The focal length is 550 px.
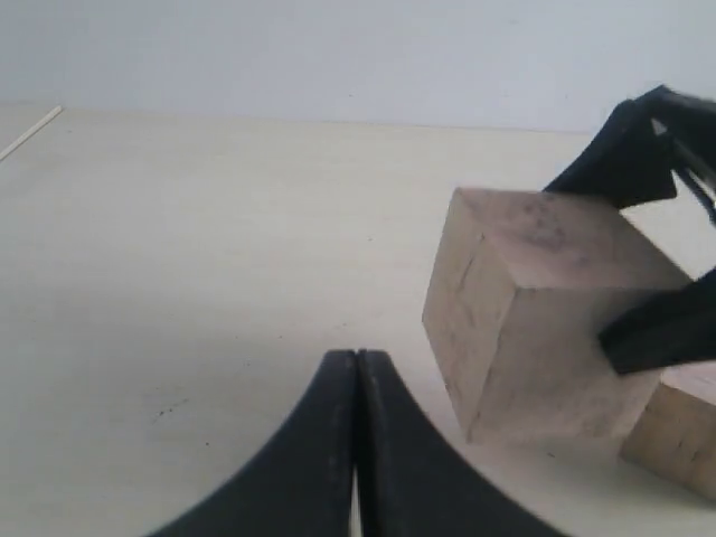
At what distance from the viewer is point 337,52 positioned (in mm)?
631

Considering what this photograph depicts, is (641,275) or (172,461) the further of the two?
(172,461)

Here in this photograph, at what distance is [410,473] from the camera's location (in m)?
0.07

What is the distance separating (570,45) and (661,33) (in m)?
0.10

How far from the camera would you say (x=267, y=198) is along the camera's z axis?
0.52 meters

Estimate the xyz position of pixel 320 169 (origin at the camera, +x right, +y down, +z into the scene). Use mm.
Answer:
(-37, -78, 574)

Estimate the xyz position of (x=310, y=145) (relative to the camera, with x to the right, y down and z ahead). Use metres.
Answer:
(-0.051, -0.110, 0.619)

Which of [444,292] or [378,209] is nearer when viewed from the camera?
[444,292]

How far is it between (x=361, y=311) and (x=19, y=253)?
281mm

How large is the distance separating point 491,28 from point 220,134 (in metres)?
0.33

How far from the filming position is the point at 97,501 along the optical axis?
0.28 metres

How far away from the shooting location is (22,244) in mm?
455

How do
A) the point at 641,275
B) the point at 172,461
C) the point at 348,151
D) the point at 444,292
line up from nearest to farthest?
the point at 641,275 < the point at 444,292 < the point at 172,461 < the point at 348,151

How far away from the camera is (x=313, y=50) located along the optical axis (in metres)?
0.63

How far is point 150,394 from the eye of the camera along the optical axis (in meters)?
0.33

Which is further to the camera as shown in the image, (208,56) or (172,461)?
(208,56)

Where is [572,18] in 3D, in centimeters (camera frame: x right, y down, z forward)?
(23.8, -24.8, 61.3)

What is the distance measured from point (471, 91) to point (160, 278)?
1.402 feet

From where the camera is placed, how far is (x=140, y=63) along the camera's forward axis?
2.126 ft

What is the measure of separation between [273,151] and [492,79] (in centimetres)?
27.2

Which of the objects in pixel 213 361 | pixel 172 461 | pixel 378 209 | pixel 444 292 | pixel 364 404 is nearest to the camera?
pixel 364 404

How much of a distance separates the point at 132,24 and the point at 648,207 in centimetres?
57.8

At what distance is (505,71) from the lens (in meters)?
0.65
